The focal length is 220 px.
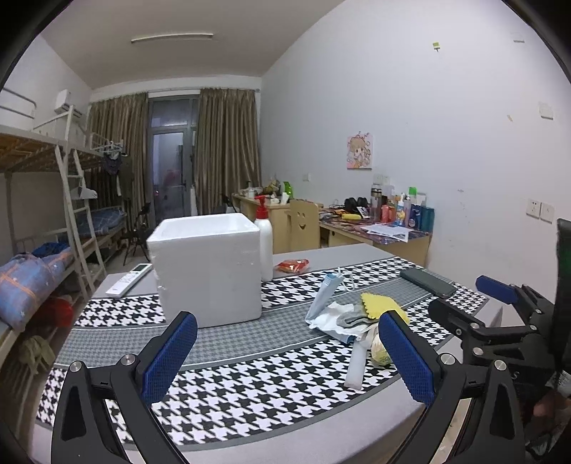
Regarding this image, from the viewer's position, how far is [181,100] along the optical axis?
3.01 meters

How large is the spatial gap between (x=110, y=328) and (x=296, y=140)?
2744mm

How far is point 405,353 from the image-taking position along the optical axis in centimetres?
7.7

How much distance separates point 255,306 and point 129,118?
4.19 m

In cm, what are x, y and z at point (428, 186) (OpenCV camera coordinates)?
(88.1, -39.0, 112.2)

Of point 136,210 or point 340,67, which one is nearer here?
point 340,67

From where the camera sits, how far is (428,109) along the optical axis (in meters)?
0.96

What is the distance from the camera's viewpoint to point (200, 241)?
296 millimetres

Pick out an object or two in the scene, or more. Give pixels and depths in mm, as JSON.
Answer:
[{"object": "remote", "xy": [129, 280], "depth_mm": 440}]

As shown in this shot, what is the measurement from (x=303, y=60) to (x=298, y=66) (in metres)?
0.14

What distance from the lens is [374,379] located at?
0.776ft

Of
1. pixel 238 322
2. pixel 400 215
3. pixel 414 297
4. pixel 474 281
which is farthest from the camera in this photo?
pixel 400 215

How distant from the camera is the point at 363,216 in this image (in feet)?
4.67

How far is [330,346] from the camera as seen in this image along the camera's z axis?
306 mm

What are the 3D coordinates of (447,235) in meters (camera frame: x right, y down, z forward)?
(0.950, -0.079, 1.051)

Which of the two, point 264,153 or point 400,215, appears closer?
point 400,215

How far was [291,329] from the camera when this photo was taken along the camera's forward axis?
0.35 metres

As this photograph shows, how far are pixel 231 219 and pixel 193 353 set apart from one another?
0.28 m
